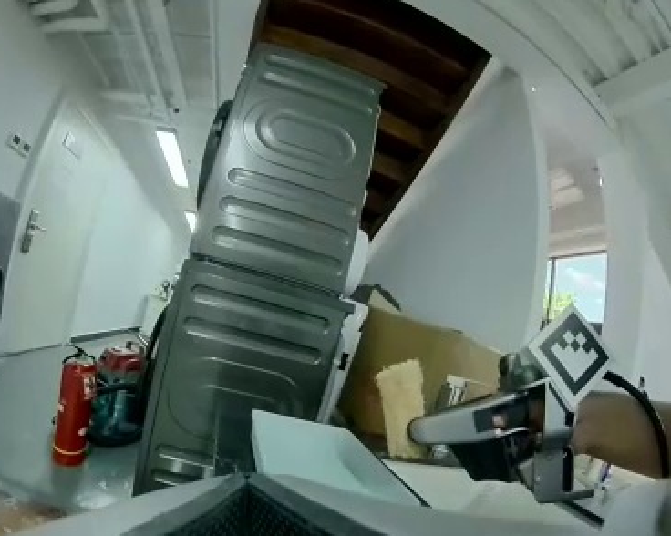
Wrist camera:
Now determine: the extinguisher near (x=75, y=409) or pixel (x=108, y=205), which is farther from the camera?
=> pixel (x=108, y=205)
Along the viewing direction, how far away is the pan near (x=321, y=456)?
=> Depth: 34.6 centimetres.
Is pixel (x=15, y=268) more remote from the camera than pixel (x=380, y=236)? (yes/no)
=> no
which is nearer, pixel (x=93, y=205) or pixel (x=223, y=336)
=> It looks like pixel (x=223, y=336) is nearer.
Depth reading at pixel (x=329, y=438)?
=> Maybe 37.6 centimetres.
How far into the scene is pixel (x=15, y=363), counting from the camera?
=> Around 98.5 centimetres.
How much distance lies between pixel (x=15, y=363) and the extinguisher near (x=75, y=409), point to point?
=> It's about 135.4 centimetres.
